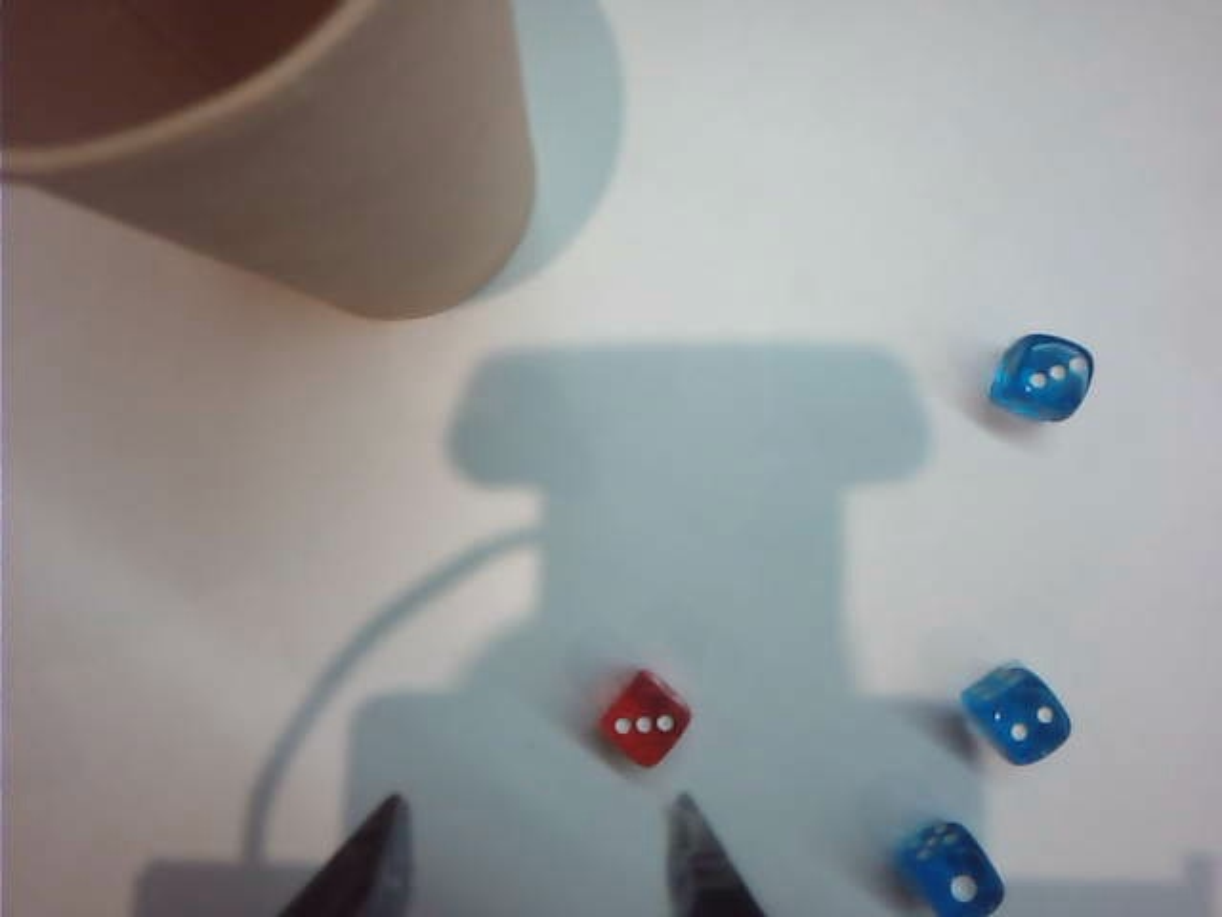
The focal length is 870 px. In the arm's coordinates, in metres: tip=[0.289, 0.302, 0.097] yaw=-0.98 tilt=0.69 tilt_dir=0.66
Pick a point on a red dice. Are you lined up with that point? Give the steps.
Red dice: at (646, 721)
Where the gripper would land, going straight down: (593, 708)
Error right in the image ≈ 0.010 m
Error up in the image ≈ -0.001 m
Image right, in the arm's axes = (cos(yaw), sin(yaw)) = (cos(-0.98), sin(-0.98)) = (0.557, -0.830)
Image up, in the arm's axes = (-sin(yaw), cos(yaw)) = (0.830, 0.557)
Move = error right × image right + error up × image up = 0.010 × (0.557, -0.830) + (-0.001) × (0.830, 0.557) = (0.005, -0.009) m
New position = tip + move = (0.289, 0.302) + (0.005, -0.009) = (0.294, 0.293) m
Length of the move = √(0.005² + (-0.009)²) = 0.010 m
Lined up (within 0.02 m)? 0.010 < 0.02, so yes
